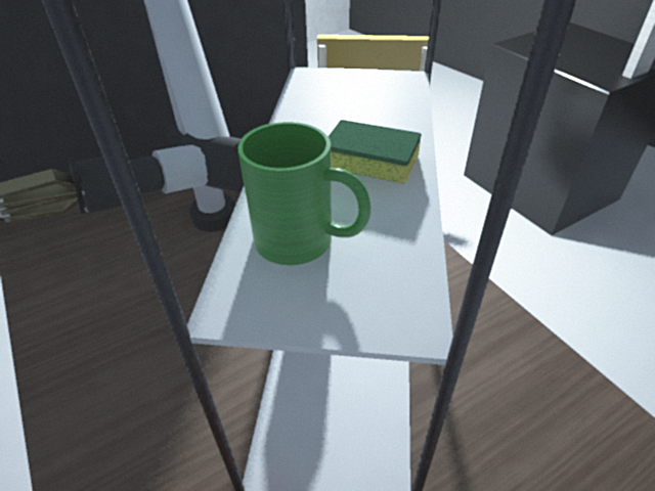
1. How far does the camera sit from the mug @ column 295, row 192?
0.353m.
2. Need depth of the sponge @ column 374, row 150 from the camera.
0.480m.
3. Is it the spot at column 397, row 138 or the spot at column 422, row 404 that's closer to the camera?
The spot at column 397, row 138.
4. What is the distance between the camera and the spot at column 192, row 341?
0.354m.
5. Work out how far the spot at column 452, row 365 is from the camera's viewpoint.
0.329m.
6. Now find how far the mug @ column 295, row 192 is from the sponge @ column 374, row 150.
0.156m.
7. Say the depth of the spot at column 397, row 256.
0.409m.
